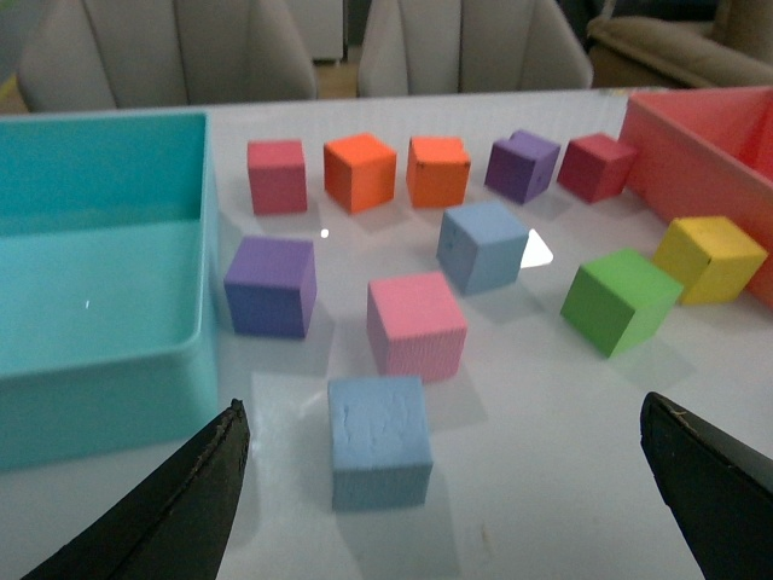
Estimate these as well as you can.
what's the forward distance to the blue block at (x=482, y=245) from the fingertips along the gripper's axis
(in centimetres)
Around 30.1 cm
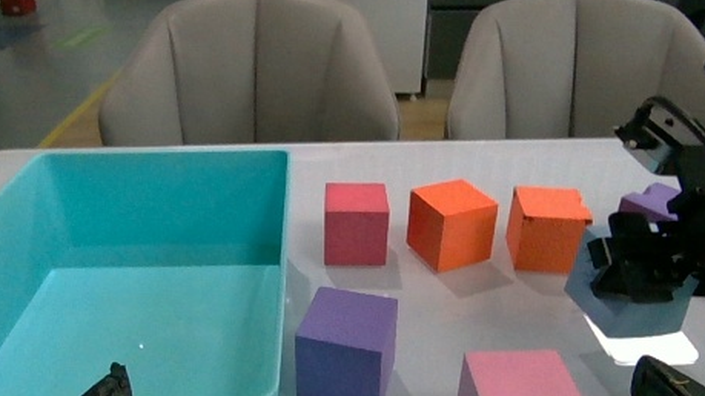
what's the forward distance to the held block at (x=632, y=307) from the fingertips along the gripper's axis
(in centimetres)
Around 24.2 cm
